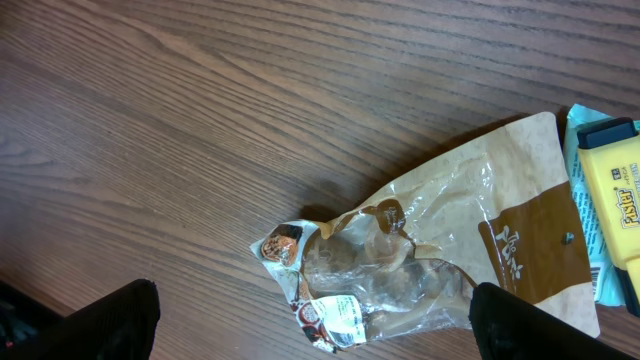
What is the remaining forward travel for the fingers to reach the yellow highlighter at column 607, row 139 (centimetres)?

8.4 cm

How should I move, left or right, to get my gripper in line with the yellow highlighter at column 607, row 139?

Right

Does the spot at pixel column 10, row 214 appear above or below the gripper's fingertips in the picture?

Above

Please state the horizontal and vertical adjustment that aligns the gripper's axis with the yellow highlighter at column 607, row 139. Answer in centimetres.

Right by 14.5 cm and up by 2.2 cm

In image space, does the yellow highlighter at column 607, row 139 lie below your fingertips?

No

